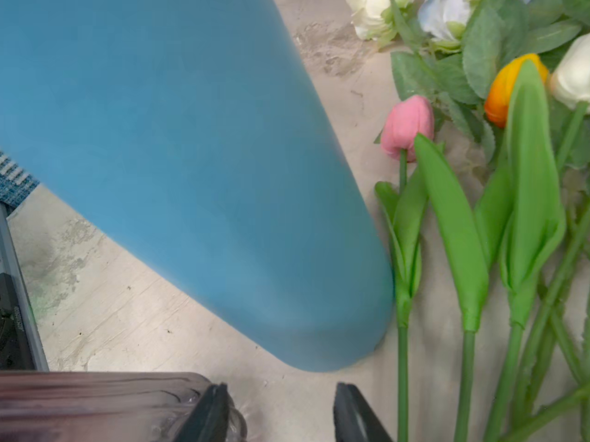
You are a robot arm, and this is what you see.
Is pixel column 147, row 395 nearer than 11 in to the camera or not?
yes
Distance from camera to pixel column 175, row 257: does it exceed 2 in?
yes
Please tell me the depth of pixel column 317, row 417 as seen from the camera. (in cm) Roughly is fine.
19 cm
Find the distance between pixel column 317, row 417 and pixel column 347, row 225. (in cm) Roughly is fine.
13 cm
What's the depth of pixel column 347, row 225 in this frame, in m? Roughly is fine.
0.13 m
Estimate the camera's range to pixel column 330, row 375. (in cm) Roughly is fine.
20 cm
